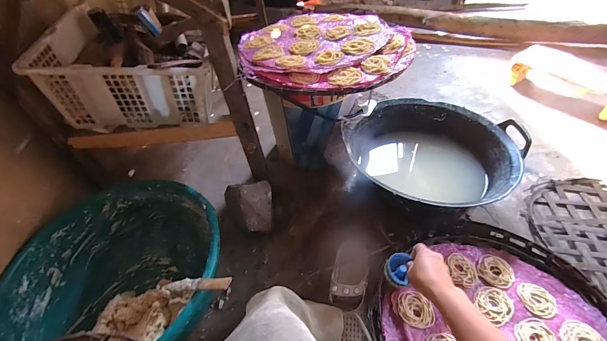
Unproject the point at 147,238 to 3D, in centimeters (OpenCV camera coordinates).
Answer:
(-43.4, 19.1, 80.1)

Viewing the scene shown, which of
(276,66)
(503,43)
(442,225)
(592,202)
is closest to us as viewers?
(276,66)

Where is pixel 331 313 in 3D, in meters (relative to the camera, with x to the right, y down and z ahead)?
(0.057, 0.288, 0.579)

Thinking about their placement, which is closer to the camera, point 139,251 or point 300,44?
point 300,44

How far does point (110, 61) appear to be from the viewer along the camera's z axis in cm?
75.4

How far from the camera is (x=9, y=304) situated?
57.4 centimetres

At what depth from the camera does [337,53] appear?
0.63 metres

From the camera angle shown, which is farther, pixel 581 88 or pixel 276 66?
pixel 581 88

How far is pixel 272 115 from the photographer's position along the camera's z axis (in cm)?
87.8

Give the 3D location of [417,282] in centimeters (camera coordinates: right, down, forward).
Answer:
(19.6, 19.4, 49.5)

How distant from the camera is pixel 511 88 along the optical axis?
1205 mm

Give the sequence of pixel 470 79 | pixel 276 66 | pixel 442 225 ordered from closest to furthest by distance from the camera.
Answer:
pixel 276 66
pixel 442 225
pixel 470 79

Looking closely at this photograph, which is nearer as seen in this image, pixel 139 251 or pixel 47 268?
pixel 47 268

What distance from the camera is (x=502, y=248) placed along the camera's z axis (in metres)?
0.66

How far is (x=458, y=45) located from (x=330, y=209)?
125.7cm

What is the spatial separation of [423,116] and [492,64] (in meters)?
0.67

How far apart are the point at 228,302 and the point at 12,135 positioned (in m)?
0.65

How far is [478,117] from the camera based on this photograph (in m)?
0.82

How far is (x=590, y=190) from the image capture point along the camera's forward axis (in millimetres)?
793

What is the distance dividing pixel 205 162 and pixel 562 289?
101.9 centimetres

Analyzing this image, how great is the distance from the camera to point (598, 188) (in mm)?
793

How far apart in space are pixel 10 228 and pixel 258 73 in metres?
0.64

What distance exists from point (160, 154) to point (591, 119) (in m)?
1.58
